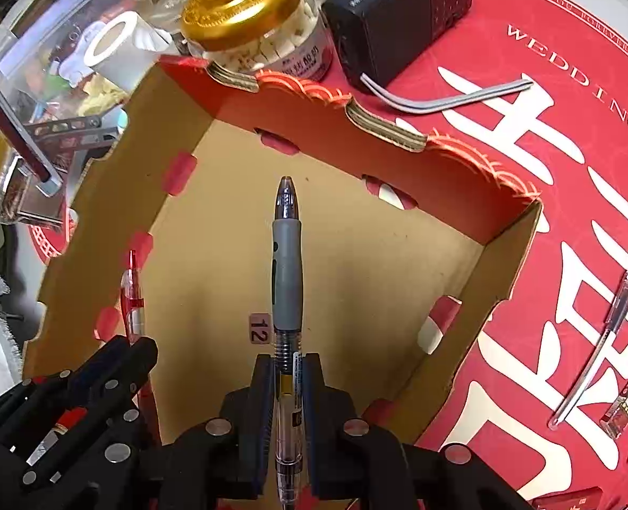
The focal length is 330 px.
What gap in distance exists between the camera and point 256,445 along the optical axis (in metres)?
0.071

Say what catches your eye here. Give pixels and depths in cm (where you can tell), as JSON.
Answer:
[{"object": "open red-walled cardboard box", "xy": [338, 256], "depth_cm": 21.9}, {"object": "counter", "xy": [578, 139]}, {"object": "grey-gripped clear plastic pen", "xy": [287, 282]}]

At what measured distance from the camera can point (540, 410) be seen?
16.7cm

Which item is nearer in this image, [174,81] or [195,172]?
[174,81]

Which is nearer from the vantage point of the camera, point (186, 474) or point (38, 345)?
point (186, 474)

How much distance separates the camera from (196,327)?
0.238 metres

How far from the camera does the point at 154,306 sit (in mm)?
252

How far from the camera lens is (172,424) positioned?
0.758 feet

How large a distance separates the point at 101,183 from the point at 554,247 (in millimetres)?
323

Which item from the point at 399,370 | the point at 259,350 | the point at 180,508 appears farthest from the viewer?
the point at 259,350

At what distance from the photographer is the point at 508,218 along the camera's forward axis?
14.2cm

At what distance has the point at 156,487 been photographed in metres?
0.055

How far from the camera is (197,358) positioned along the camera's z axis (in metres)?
0.234

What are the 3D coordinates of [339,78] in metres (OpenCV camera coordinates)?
(0.023, -0.144, 0.241)

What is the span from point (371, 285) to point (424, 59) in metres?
0.191

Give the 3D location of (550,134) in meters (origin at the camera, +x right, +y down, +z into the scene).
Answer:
(0.185, -0.096, 0.193)

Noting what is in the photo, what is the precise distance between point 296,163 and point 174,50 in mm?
165

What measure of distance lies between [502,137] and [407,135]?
12.0 cm
